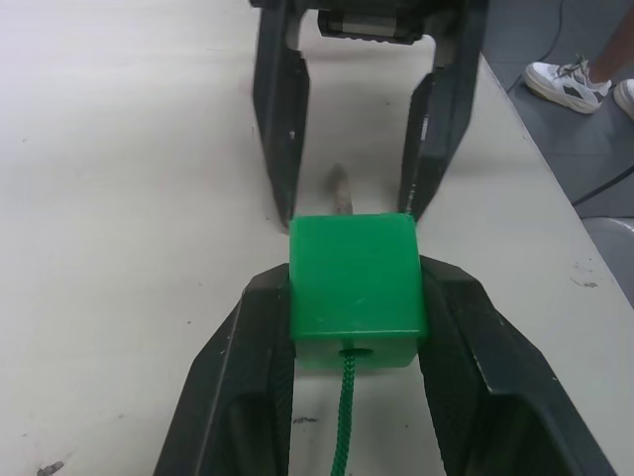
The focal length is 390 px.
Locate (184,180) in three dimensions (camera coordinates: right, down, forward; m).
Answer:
(-0.046, -0.019, 0.137)

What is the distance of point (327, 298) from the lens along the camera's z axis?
0.265ft

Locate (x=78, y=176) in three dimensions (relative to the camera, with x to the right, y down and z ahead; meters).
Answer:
(-0.084, -0.021, 0.137)

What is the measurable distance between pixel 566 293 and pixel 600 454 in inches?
3.12

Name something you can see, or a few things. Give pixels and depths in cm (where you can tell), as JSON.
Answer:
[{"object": "dark green block", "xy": [357, 282], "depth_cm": 8.2}, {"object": "green lace", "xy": [345, 436]}]

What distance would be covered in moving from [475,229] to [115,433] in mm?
118

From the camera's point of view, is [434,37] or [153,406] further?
[434,37]

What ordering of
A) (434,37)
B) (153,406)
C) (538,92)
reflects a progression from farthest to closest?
(538,92)
(434,37)
(153,406)

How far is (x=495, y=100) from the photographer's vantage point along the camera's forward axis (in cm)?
16.7

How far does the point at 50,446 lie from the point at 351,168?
0.384 feet

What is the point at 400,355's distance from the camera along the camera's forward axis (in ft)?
0.28

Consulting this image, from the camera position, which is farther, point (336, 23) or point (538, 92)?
point (538, 92)

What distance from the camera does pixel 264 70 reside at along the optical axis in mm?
116

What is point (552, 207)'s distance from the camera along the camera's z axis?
0.453 ft

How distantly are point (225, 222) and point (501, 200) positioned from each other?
96mm

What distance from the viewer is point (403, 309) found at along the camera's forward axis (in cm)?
7.9

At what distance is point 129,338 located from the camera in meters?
0.10

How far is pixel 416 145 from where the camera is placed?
0.11 metres
